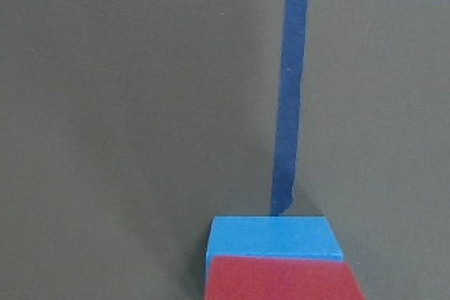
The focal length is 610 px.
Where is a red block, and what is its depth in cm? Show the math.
Location: (248, 288)
Opposite edges: (206, 289), (356, 283)
Apparent size = sqrt((356 - 206)^2 + (289 - 283)^2) = 150 px
Real size ≈ 4.8 cm
Depth = focal length * real size / apparent size = 610 * 4.8 / 150 = 19.5 cm
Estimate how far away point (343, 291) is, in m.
0.187
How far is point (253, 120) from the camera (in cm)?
26.5
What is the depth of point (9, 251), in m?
0.266
